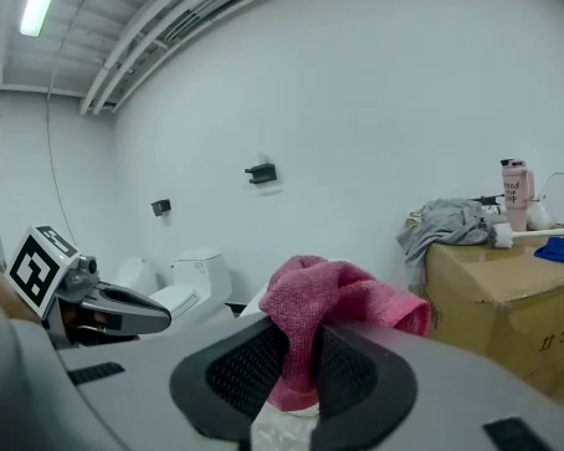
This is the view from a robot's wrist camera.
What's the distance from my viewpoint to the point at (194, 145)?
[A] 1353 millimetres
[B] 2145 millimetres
[A] 1353 millimetres
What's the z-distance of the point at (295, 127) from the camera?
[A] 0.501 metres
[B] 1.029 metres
[B] 1.029 metres
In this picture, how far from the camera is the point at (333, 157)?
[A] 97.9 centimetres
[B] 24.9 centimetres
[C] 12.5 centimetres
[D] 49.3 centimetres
[A] 97.9 centimetres
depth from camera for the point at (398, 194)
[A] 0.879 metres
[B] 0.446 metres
[A] 0.879 metres
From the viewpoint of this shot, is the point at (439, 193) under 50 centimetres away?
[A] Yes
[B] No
[B] No
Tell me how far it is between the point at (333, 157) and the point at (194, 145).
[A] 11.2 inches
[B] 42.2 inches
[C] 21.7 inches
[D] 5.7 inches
[B] 42.2 inches
